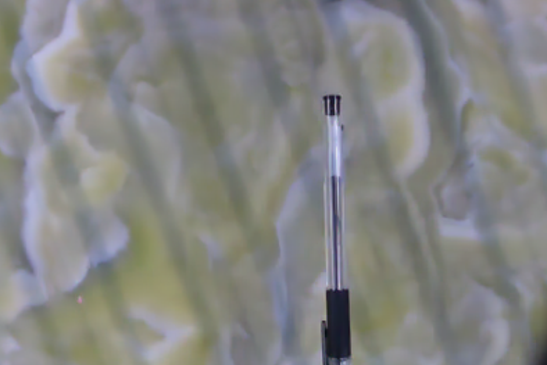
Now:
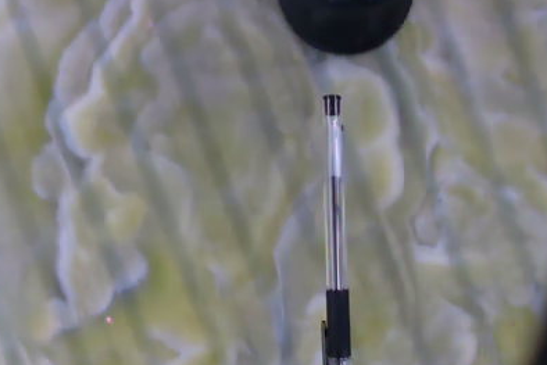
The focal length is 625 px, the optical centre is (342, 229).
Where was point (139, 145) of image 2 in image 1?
[120, 95]
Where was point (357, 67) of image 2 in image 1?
[377, 9]
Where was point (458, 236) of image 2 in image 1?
[491, 208]
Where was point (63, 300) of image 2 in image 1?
[30, 272]
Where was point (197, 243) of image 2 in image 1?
[187, 210]
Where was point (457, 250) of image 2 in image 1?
[490, 224]
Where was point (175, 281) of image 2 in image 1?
[161, 253]
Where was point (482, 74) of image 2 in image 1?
[524, 18]
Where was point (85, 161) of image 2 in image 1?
[57, 113]
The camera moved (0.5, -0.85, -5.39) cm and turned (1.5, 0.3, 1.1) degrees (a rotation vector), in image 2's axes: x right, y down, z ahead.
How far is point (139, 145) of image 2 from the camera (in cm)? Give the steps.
Same point in image 1: (120, 95)
Lens distortion: small
With the camera's turn undone = (120, 95) rotated by (-1.5, -0.3, -1.1) degrees = (115, 116)
Parallax in y = 116 - 145 = -29 px
Pixels from centre = 116 - 229 = -113 px
Depth = (focal length * move down - pixels from centre * move ahead) / parallax = (625 * (-0.85) - (-113) * (-5.39)) / (-29) = (-531.25 - 609.07) / (-29) = -1140.32 / (-29) = 39.3 cm
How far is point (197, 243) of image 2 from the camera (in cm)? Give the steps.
Same point in image 1: (187, 210)
Lens distortion: small
With the camera's turn undone = (187, 210) rotated by (-1.5, -0.3, -1.1) degrees = (183, 229)
Parallax in x = 183 - 197 = -14 px
Pixels from centre = 183 - 342 = -159 px
Depth = (focal length * move right - pixels from centre * move ahead) / parallax = (625 * 0.5 - (-159) * (-5.39)) / (-14) = (312.5 - 857.01) / (-14) = -544.51 / (-14) = 38.9 cm
